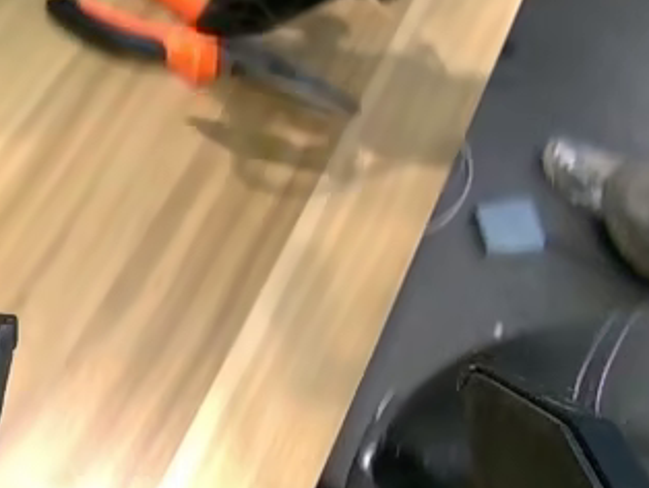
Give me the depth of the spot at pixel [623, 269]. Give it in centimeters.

130.5 cm

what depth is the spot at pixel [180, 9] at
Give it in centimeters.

40.3 cm

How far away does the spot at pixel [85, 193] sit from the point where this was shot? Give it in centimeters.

35.0 cm

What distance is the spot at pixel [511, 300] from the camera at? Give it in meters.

1.246 m

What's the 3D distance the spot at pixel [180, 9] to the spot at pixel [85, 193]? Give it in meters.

0.111 m

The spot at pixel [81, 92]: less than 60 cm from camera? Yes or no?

yes

